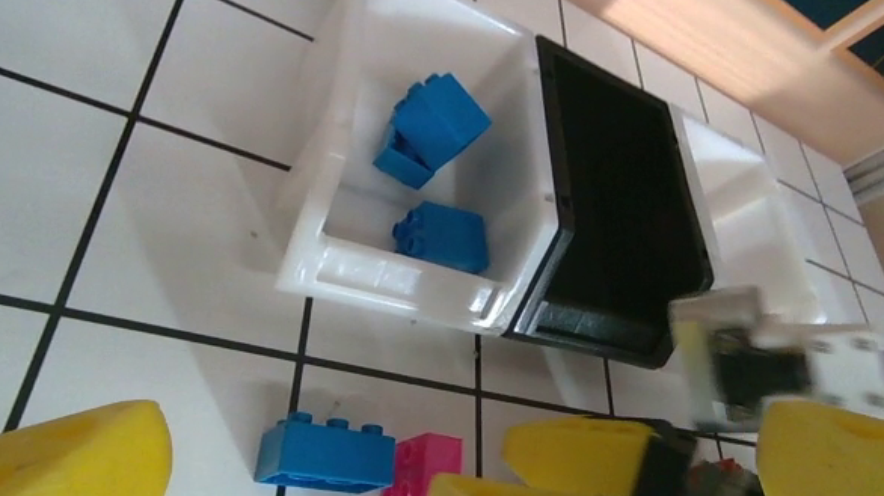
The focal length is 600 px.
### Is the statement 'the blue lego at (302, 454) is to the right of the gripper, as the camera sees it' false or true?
false

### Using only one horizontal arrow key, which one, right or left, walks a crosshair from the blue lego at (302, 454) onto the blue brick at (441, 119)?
right

